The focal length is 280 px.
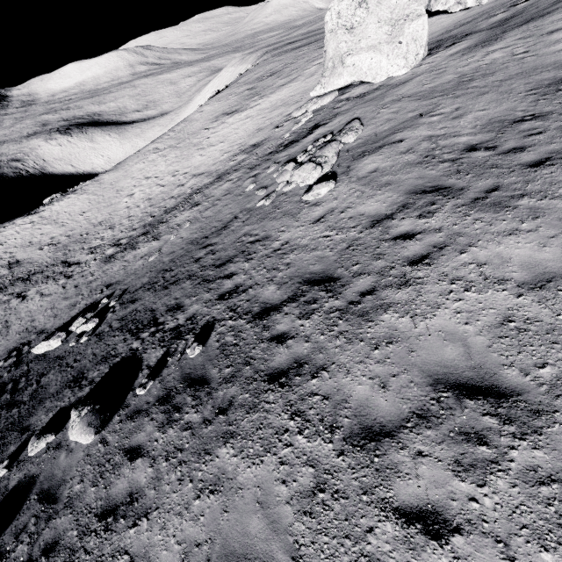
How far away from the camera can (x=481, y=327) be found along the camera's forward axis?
4918mm

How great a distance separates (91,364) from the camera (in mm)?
10523

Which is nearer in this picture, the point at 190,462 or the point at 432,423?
the point at 432,423

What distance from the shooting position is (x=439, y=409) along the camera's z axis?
4234 millimetres

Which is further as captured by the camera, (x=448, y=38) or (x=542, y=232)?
(x=448, y=38)

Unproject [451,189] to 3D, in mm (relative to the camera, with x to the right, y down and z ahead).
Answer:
(4696, -2523, 7727)

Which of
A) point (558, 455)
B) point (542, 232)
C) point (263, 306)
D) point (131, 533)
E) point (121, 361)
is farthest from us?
point (121, 361)

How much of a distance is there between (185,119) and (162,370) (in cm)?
4569

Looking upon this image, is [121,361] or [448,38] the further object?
[448,38]

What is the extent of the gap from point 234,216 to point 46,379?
10736mm

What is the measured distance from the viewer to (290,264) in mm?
8867

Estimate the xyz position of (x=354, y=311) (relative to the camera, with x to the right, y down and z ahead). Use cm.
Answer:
(166, 69, 636)

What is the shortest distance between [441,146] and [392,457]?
32.2ft

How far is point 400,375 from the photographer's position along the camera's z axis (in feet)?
16.1

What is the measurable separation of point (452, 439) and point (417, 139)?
10.4 m

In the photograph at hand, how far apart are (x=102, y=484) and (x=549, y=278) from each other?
966cm

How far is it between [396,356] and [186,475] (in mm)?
4541

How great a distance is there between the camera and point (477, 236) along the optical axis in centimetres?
623

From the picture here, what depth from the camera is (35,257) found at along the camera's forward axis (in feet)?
99.1

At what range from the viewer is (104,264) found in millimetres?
21719

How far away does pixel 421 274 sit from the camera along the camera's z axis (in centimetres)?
622

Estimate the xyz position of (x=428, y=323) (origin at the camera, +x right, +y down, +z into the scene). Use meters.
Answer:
(2.83, 0.81, 5.37)

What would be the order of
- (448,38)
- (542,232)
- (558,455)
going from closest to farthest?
(558,455)
(542,232)
(448,38)
